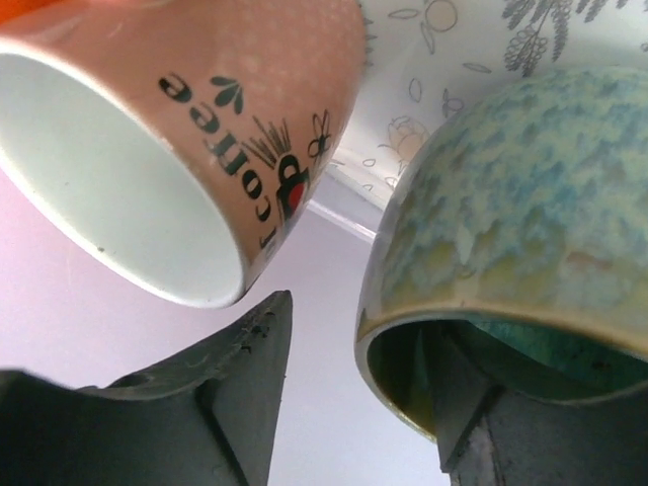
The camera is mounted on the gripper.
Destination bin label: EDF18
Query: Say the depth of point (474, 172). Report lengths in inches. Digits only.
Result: 3.4
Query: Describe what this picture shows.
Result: Dark gripper fingers reach toward a mottled green-blue ceramic cup, with a salmon-pink cup bearing dark lettering beside it and a white item with a botanical pattern behind.
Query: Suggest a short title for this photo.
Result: Gripper Beside Two Cups
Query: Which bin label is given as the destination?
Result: EDF18
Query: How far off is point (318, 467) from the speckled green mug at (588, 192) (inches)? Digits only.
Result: 8.2
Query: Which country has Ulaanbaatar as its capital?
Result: Ulaanbaatar is the capital of Mongolia.
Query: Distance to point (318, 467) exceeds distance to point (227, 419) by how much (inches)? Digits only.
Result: 6.0
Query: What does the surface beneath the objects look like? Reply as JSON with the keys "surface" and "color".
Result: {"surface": "plain and smooth", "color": "pale lavender-white"}
